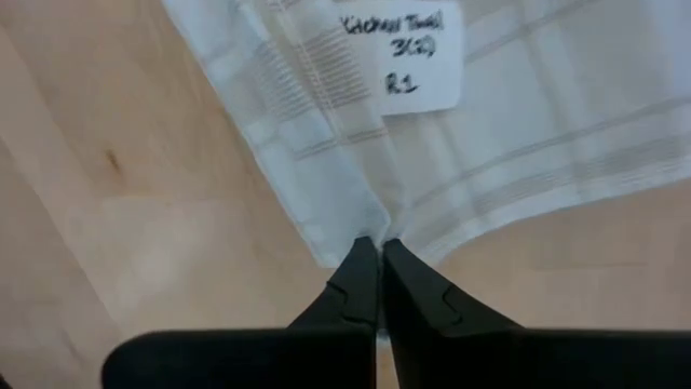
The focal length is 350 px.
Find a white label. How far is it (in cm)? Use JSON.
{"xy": [404, 32], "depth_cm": 13.4}
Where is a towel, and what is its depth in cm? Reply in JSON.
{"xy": [563, 135], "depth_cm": 13.7}
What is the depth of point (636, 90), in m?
0.12
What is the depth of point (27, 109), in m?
0.19
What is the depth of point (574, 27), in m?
0.12
